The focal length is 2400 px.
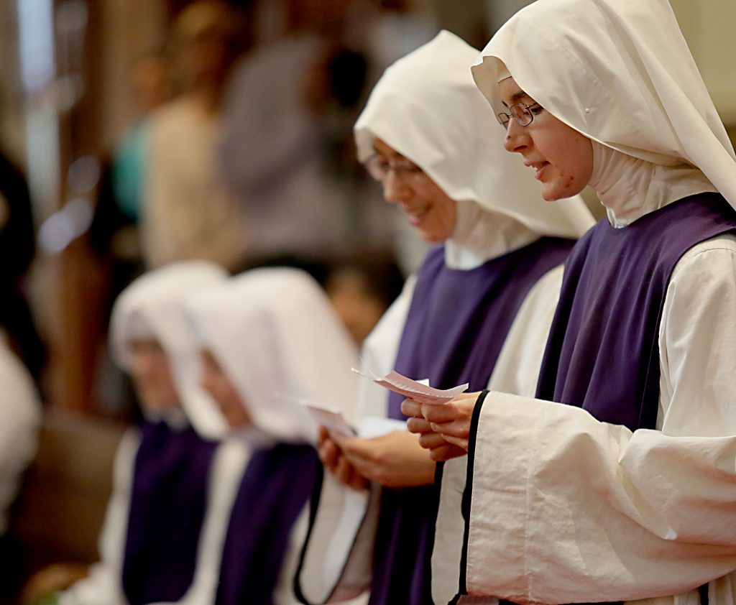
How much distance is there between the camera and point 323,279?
504 inches

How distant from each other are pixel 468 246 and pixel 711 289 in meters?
1.92

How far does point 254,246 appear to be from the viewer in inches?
538

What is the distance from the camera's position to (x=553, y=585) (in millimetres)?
4359

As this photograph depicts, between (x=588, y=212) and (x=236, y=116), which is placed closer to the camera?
(x=588, y=212)

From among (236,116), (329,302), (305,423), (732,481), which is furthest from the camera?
(236,116)

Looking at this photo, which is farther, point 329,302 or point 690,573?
point 329,302

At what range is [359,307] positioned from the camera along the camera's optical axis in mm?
11344

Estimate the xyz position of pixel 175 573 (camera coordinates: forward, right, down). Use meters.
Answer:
(9.10, -0.73, 1.03)

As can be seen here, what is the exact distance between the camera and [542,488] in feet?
14.2

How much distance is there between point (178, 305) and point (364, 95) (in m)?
3.10

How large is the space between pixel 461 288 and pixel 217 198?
28.2ft

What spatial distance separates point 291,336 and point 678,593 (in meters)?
4.37

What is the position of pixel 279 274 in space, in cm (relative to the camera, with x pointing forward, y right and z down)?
(925, -34, -11)

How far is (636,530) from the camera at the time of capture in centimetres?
429

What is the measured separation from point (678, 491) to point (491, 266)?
69.4 inches

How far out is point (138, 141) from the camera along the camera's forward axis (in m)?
15.3

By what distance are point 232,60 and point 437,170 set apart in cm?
915

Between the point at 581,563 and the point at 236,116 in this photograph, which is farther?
the point at 236,116

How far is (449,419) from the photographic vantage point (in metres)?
4.51

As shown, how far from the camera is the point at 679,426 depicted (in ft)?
13.6

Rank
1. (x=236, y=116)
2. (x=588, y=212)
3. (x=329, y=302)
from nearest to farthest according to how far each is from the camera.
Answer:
(x=588, y=212), (x=329, y=302), (x=236, y=116)

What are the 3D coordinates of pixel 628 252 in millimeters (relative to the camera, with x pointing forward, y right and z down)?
(4437, 482, -92)
